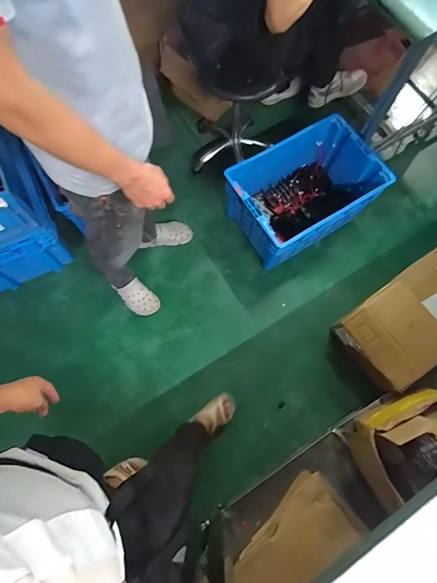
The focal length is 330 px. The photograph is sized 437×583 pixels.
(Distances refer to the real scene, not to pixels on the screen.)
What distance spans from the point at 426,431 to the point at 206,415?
0.75 meters

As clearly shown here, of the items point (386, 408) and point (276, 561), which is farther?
point (386, 408)

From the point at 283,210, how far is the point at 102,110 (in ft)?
3.78

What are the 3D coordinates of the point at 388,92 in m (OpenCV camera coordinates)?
(0.617, -0.719, 1.185)

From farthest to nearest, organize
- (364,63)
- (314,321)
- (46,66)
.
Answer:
(364,63)
(314,321)
(46,66)

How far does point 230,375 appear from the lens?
1.44m

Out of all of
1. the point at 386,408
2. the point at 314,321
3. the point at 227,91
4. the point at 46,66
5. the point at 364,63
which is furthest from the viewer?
the point at 364,63

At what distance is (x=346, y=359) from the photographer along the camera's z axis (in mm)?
1404

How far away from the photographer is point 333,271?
1.54 m

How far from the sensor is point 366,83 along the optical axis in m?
1.68

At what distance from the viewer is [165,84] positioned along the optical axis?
184.0 centimetres

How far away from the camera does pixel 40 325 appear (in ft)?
5.10

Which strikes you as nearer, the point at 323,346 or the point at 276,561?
the point at 276,561

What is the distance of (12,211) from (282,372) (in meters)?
1.23

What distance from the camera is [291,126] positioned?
1812mm

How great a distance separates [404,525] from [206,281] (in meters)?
1.19

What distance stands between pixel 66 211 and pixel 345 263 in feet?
4.07

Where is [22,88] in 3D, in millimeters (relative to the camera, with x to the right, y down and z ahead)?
(-245, -254, 409)

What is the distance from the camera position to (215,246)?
1.60 meters

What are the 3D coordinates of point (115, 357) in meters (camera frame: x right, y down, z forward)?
(-0.457, 0.294, 1.458)

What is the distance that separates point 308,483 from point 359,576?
0.77 metres

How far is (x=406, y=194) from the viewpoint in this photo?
1717mm

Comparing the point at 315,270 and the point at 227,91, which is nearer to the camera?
the point at 227,91
